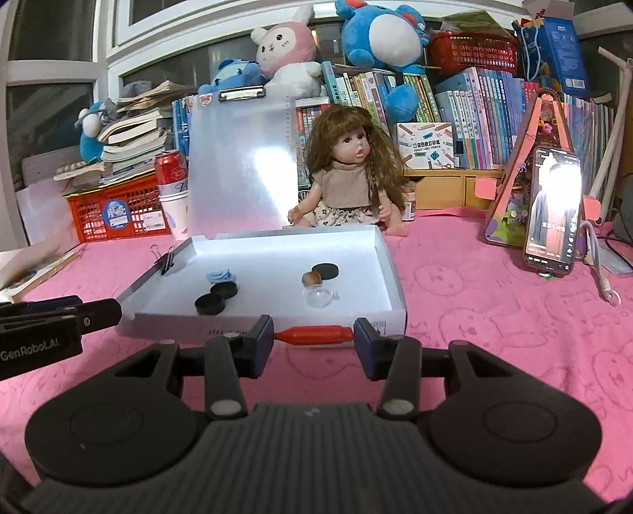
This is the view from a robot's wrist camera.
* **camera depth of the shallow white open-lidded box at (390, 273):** 30.6 cm
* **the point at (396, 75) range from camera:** 54.0 cm
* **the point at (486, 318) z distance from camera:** 25.0 cm
